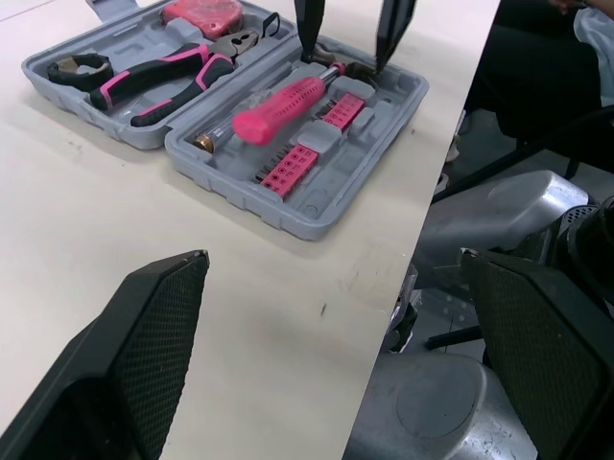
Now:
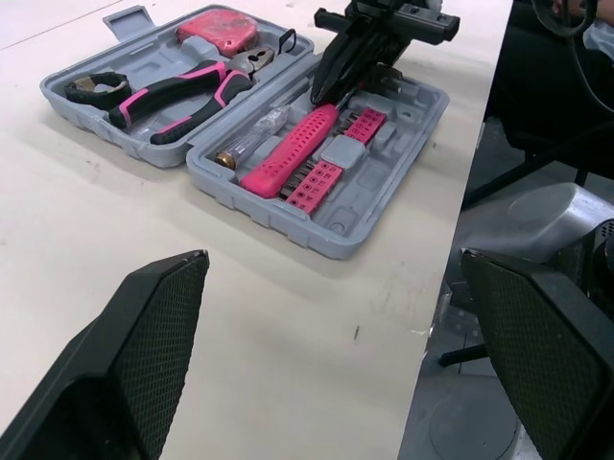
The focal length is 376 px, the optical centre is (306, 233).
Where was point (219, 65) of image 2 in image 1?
[201, 48]
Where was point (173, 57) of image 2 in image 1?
[156, 39]
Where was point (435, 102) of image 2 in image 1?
[414, 88]
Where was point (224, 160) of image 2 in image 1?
[203, 143]
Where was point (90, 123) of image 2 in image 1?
[72, 104]
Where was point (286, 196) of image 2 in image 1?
[261, 179]
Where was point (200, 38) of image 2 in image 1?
[184, 21]
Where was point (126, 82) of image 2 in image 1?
[108, 64]
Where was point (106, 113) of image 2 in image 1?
[88, 95]
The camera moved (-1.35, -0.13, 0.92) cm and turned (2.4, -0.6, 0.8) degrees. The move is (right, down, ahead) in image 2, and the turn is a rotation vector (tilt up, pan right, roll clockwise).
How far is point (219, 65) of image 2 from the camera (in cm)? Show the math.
Match in image 1: (201, 48)
Lens distortion: small
Without the rotation = (201, 48) rotated by (-2.4, 0.6, -0.8) degrees = (205, 69)
Disparity in x = 205 - 219 = -14 px
Pixels from centre = 205 - 306 = -101 px
Depth = (focal length · move right - pixels from centre · move ahead) / disparity = (376 · (-1.35) - (-101) · 0.92) / (-14) = (-507.6 - (-92.92)) / (-14) = -414.68 / (-14) = 29.6 cm
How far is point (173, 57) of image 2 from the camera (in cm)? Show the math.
Match in image 1: (156, 39)
Lens distortion: small
Without the rotation = (156, 39) rotated by (-2.4, 0.6, -0.8) degrees = (161, 61)
Disparity in x = 161 - 173 = -12 px
Pixels from centre = 161 - 306 = -145 px
Depth = (focal length · move right - pixels from centre · move ahead) / disparity = (376 · (-1.35) - (-145) · 0.92) / (-12) = (-507.6 - (-133.4)) / (-12) = -374.2 / (-12) = 31.2 cm
